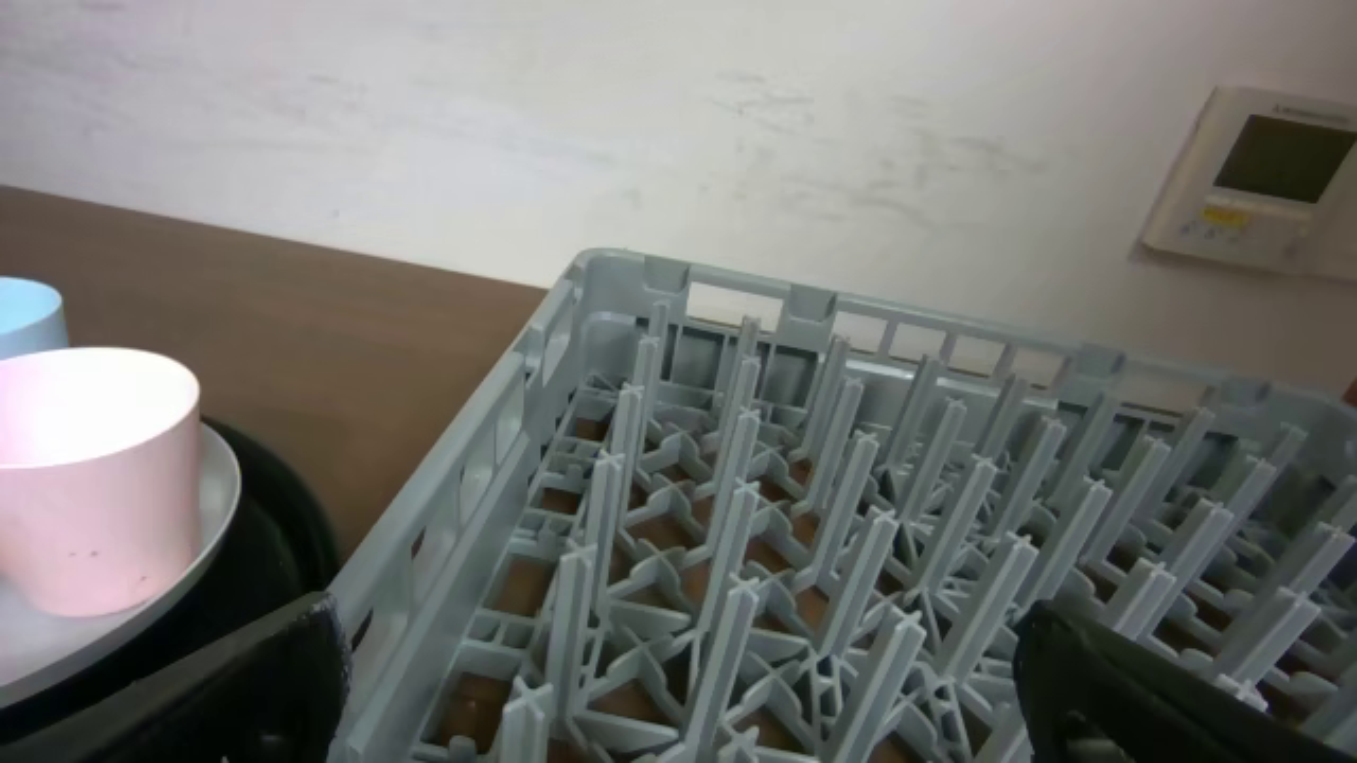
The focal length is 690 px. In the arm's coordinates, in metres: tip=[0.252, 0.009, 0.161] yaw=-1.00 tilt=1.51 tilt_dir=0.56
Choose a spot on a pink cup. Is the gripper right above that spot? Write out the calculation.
Pink cup: pixel (96, 401)
Spot straight below the gripper: below the picture
Error right in the picture ≈ -0.219 m
Error up in the picture ≈ 0.168 m
Picture right, in the arm's axes = (cos(yaw), sin(yaw)) = (cos(-1.00), sin(-1.00)) = (0.540, -0.841)
Picture up, in the arm's axes = (-sin(yaw), cos(yaw)) = (0.841, 0.540)
Move = error right × picture right + error up × picture up = -0.219 × (0.540, -0.841) + 0.168 × (0.841, 0.540) = (0.023, 0.275) m
New position = tip + move = (0.252, 0.009) + (0.023, 0.275) = (0.275, 0.284) m
Distance to move = √(0.023² + 0.275²) = 0.276 m
Lined up (within 0.02 m)? 0.276 ≥ 0.02, so no
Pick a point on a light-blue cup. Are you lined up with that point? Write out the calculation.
Light-blue cup: pixel (39, 318)
Spot straight below the gripper: below the picture
Error right in the picture ≈ -0.254 m
Error up in the picture ≈ 0.191 m
Picture right, in the arm's axes = (cos(yaw), sin(yaw)) = (cos(-1.00), sin(-1.00)) = (0.540, -0.841)
Picture up, in the arm's axes = (-sin(yaw), cos(yaw)) = (0.841, 0.540)
Move = error right × picture right + error up × picture up = -0.254 × (0.540, -0.841) + 0.191 × (0.841, 0.540) = (0.023, 0.317) m
New position = tip + move = (0.252, 0.009) + (0.023, 0.317) = (0.275, 0.326) m
Distance to move = √(0.023² + 0.317²) = 0.318 m
Lined up (within 0.02 m)? 0.318 ≥ 0.02, so no
